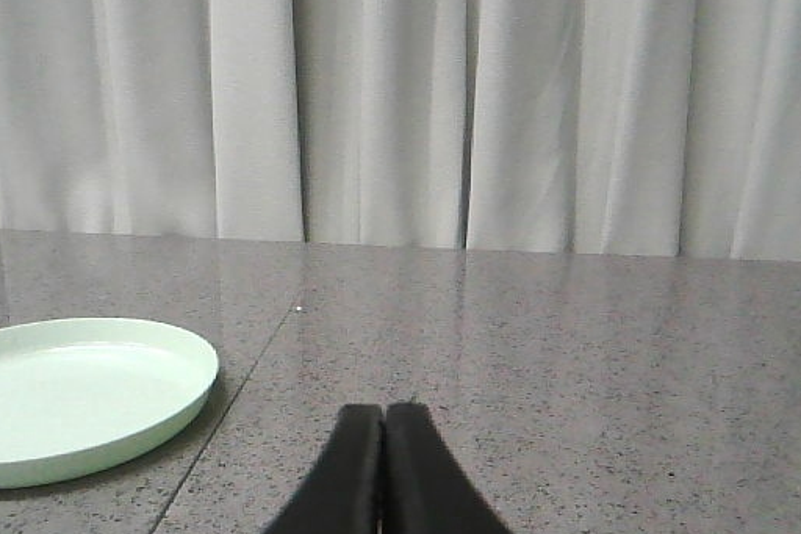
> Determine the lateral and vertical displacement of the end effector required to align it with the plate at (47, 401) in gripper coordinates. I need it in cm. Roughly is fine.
Left 19 centimeters, then down 16 centimeters.
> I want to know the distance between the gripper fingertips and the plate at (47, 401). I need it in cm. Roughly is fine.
Roughly 38 centimeters.
